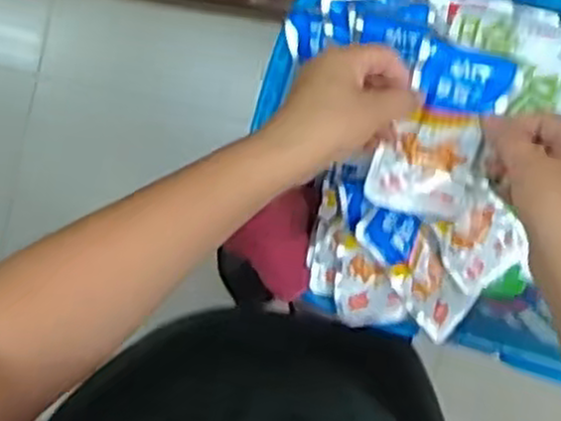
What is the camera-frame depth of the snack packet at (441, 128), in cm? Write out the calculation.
Opposite edges: (470, 49), (406, 214)
Real size parallel to the image plane ≈ 12.4 cm
Apparent size = sqrt((470 - 406)^2 + (214 - 49)^2) = 177 px
Focal length ≈ 760 px
Depth = focal length * real size / apparent size = 760 * 12.4 / 177 = 53.2 cm
